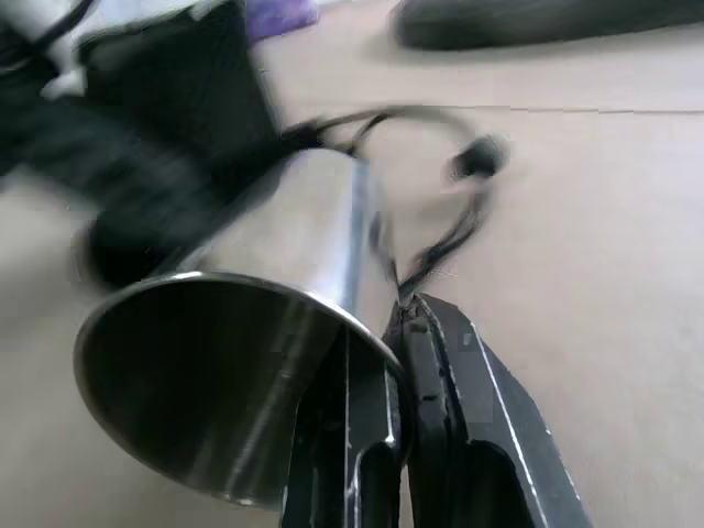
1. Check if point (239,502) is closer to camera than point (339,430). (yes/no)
no
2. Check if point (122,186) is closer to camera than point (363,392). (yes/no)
no
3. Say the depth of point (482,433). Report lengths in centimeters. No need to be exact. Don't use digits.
six centimetres
